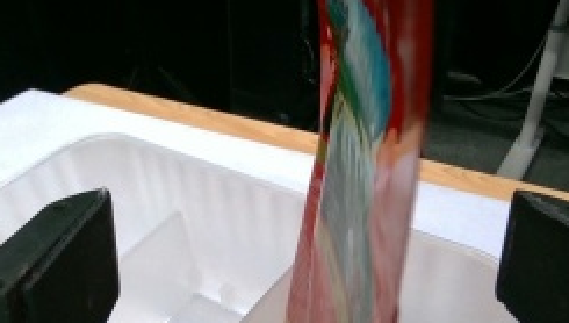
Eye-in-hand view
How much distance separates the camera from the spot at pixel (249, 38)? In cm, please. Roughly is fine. 157
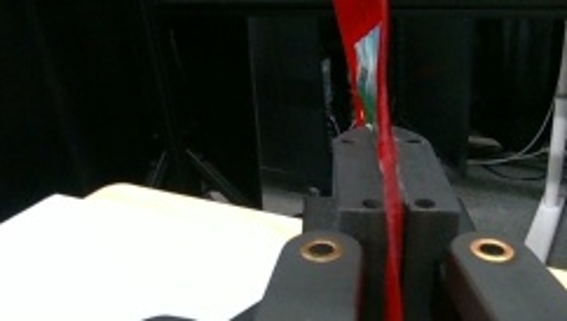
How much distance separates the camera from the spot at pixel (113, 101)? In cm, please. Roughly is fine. 146
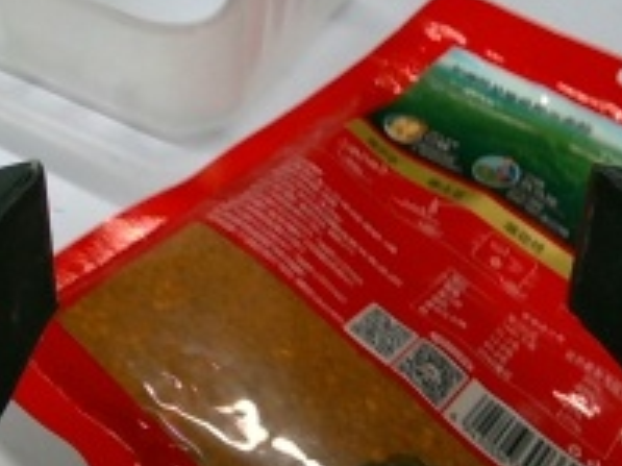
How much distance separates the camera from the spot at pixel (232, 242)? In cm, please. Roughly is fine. 19
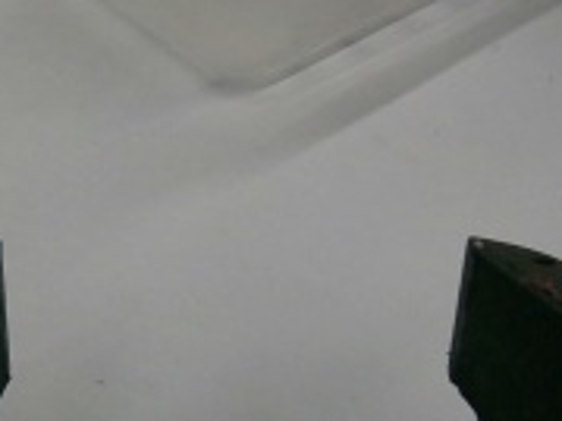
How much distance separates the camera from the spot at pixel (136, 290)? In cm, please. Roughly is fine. 22
